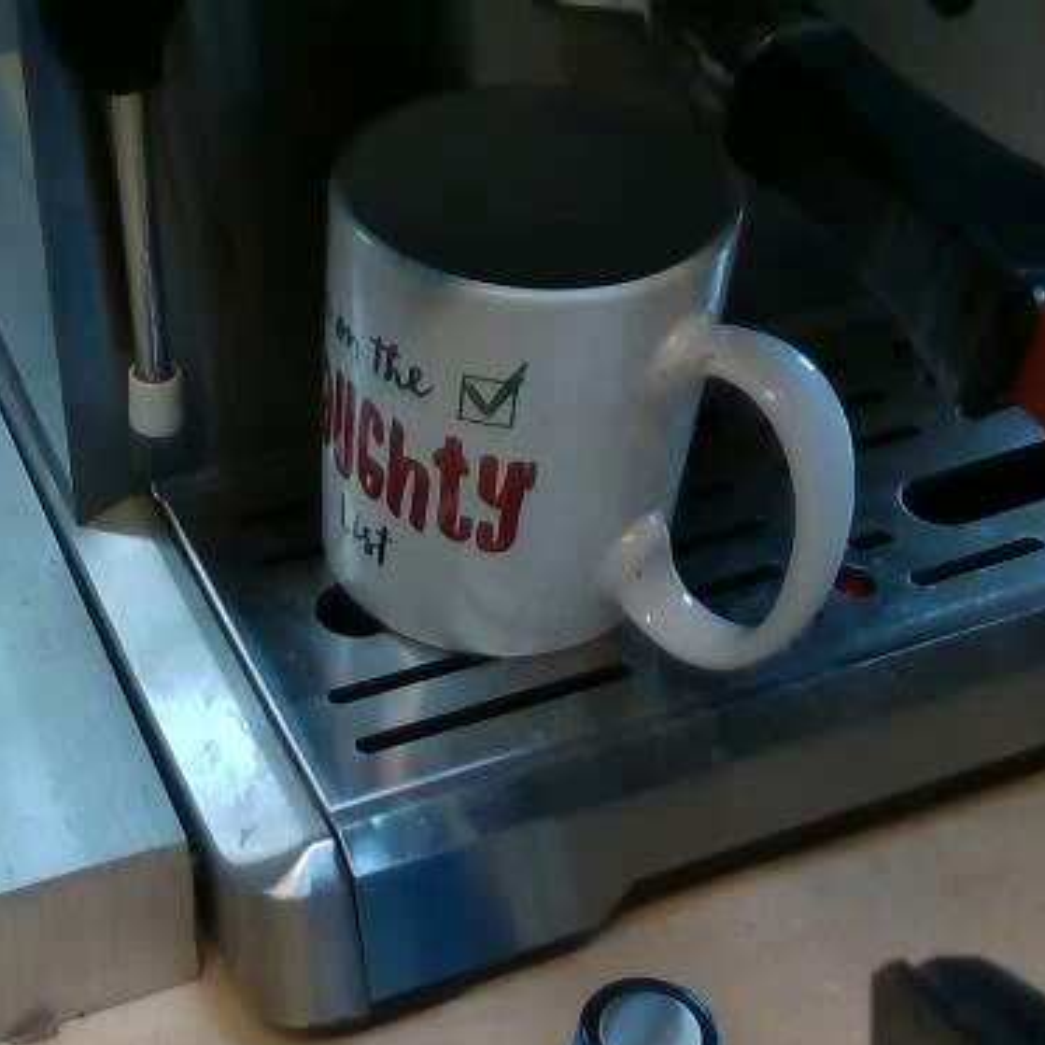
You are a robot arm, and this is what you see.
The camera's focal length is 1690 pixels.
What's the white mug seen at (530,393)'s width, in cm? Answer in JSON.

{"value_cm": 10.0}

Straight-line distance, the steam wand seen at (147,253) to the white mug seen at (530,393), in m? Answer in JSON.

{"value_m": 0.095}

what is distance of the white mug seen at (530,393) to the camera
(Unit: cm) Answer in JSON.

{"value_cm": 32.4}

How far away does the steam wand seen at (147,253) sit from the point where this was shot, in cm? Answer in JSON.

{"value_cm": 36.5}

